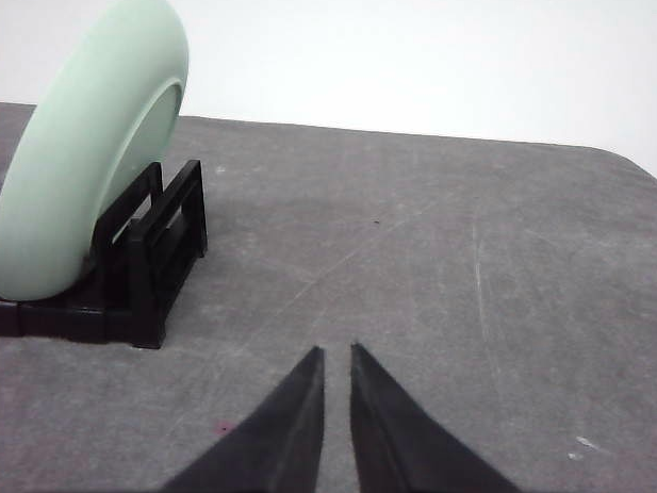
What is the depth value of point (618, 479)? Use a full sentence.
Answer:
Point (618, 479) is at a depth of 23.9 cm.
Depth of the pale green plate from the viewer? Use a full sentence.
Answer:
Along the camera's viewing axis, the pale green plate is 22.2 cm out.
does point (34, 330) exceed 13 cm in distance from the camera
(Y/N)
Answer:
Y.
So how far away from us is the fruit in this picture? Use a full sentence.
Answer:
I can't find the fruit in this picture.
